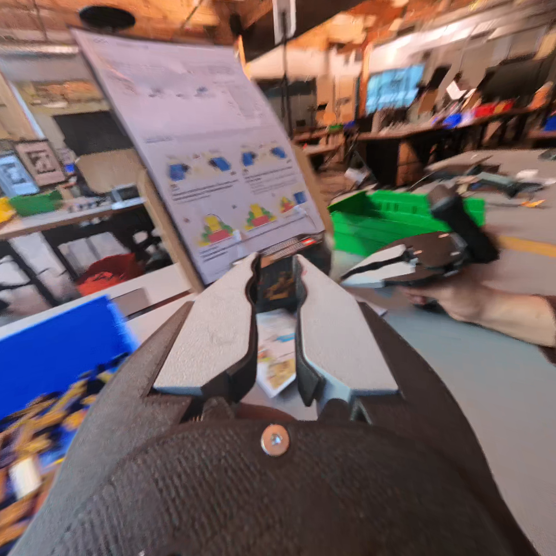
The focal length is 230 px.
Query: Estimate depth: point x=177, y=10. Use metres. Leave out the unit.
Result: 4.554
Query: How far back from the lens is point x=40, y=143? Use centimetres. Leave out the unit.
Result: 168.6
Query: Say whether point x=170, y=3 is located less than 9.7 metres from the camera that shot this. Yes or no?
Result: Yes.
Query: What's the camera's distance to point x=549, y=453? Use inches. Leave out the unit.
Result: 8.5
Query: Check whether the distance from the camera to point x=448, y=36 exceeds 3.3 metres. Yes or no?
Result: Yes.
